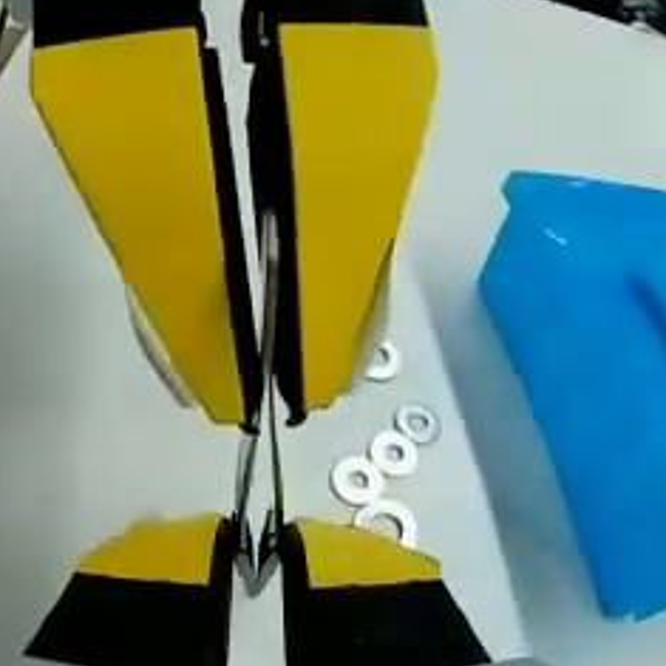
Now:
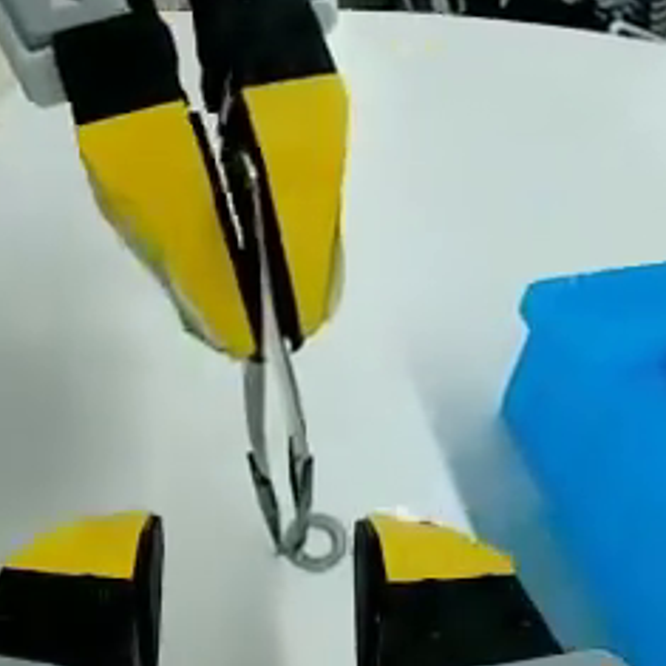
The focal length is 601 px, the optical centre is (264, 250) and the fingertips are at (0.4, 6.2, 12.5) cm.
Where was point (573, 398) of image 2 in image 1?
[544, 293]
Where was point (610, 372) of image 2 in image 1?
[578, 278]
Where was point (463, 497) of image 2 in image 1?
[443, 350]
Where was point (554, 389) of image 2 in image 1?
[527, 280]
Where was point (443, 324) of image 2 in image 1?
[436, 215]
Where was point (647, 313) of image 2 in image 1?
[614, 229]
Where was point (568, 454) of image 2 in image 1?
[536, 339]
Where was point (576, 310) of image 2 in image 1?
[552, 206]
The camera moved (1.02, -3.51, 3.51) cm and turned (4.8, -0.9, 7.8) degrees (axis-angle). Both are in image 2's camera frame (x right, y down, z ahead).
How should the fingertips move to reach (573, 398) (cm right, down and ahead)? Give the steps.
Match in image 1: (544, 293)
Lens distortion: too large to triangulate
Depth: about 15.6 cm
Right of the camera: about 9.1 cm
Down from the camera: about 4.3 cm
Offset = (right, down, depth) - fingertips = (9.1, 4.3, 15.6) - (0.4, 6.2, 12.5) = (8.7, -1.9, 3.1) cm
Between the fingers? no
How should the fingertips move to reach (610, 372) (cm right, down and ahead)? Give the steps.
Match in image 1: (578, 278)
Lens distortion: too large to triangulate
Depth: about 20.7 cm
Right of the camera: about 13.8 cm
Down from the camera: about 4.9 cm
Offset = (right, down, depth) - fingertips = (13.8, 4.9, 20.7) - (0.4, 6.2, 12.5) = (13.4, -1.3, 8.2) cm
Between the fingers? no
